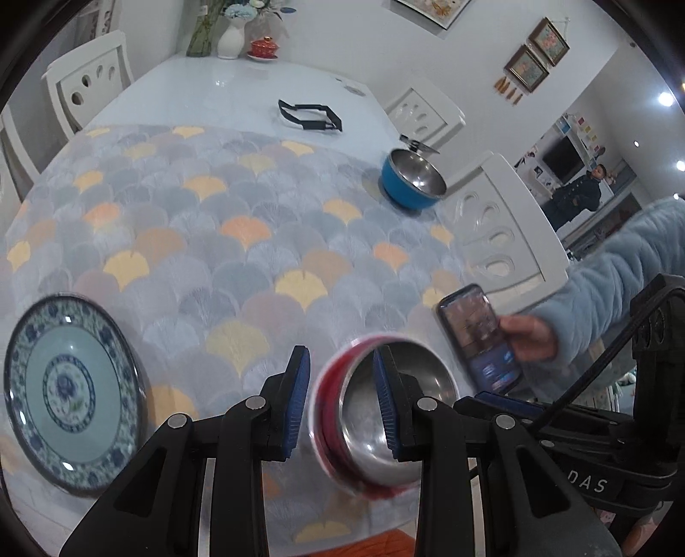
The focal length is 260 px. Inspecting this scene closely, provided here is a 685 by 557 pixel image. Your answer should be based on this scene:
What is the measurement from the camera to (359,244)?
1.120 ft

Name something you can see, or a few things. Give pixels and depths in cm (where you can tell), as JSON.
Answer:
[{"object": "distant standing person", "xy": [576, 197]}, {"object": "blue bowl", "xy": [413, 184]}, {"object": "red bowl", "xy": [360, 437], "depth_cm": 15.1}, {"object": "phone", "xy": [478, 339], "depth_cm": 31.3}, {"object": "fan-patterned mat", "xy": [214, 240], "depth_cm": 25.9}]

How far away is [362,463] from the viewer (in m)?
0.140

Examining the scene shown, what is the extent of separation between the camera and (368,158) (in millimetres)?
495

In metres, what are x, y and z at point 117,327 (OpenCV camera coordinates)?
(-0.182, 0.034, 0.156)

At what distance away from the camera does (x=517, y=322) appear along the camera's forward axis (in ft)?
1.005

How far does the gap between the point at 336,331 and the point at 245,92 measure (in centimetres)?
59.3

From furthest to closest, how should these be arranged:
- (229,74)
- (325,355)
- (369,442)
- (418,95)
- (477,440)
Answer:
(418,95) → (229,74) → (325,355) → (369,442) → (477,440)

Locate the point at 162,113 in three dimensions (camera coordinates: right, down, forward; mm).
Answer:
(-342, -332, 336)

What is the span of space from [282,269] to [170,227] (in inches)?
5.46

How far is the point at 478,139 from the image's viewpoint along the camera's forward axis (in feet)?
3.675

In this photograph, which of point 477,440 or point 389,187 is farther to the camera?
point 389,187

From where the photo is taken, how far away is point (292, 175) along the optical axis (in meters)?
0.357

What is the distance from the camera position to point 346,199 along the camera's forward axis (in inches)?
14.78

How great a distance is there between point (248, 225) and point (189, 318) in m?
0.128

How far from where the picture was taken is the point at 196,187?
0.281 meters

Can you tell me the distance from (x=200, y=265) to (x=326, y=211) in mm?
183

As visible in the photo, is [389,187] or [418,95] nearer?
[389,187]
